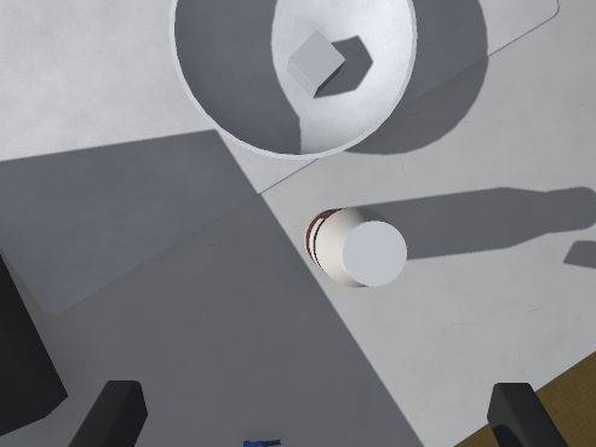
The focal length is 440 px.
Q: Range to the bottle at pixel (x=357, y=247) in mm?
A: 199 millimetres
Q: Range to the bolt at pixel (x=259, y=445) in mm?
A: 312 millimetres
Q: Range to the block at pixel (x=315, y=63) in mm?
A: 285 millimetres
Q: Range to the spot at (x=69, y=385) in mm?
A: 307 millimetres
